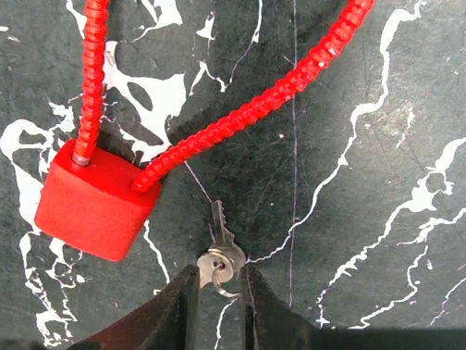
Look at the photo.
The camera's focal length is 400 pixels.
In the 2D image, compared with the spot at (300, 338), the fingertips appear higher.
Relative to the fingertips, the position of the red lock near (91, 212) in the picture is higher.
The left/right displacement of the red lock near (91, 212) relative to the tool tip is 3.9cm left.
